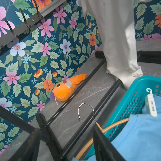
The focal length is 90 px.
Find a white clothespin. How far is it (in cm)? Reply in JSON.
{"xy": [150, 104], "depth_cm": 23.8}
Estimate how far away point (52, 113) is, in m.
0.512
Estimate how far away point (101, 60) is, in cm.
63.2
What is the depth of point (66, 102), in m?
0.479
